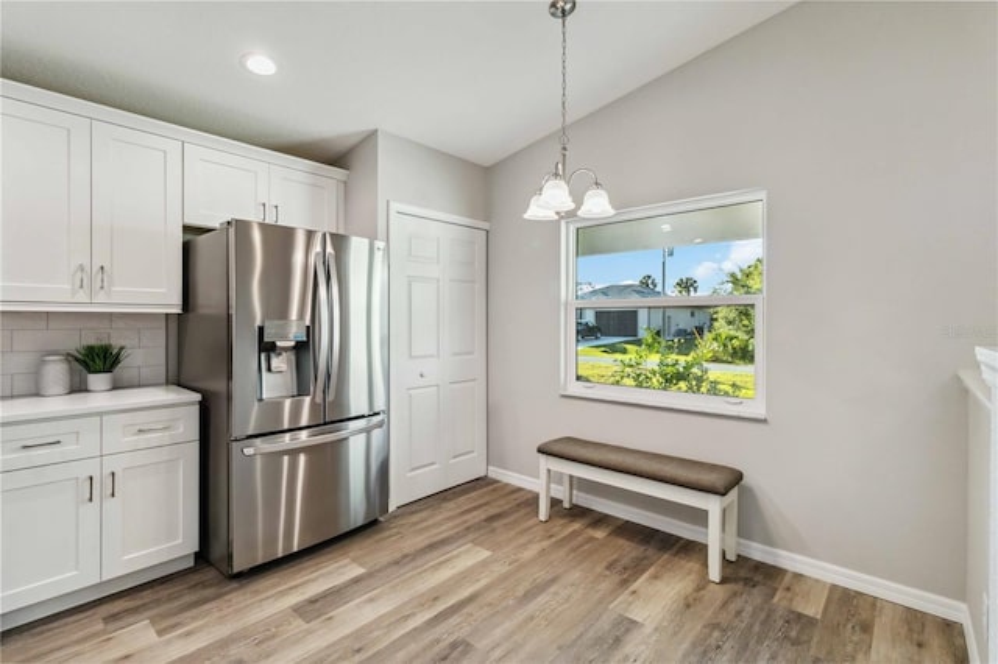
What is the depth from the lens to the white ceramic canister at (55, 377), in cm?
247.1
